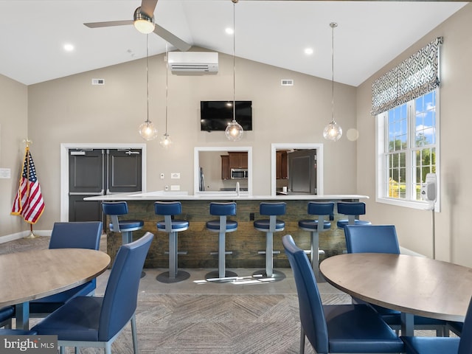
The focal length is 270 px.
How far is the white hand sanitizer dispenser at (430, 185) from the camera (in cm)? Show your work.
Edges: (430, 172), (429, 201)
True span ≈ 37.7 cm
Span in the image = √((430 − 429)² + (201 − 172)²) = 29 px
Distance = focal length × true span ÷ span in the image = 270 × 37.7 ÷ 29 = 351.0 cm
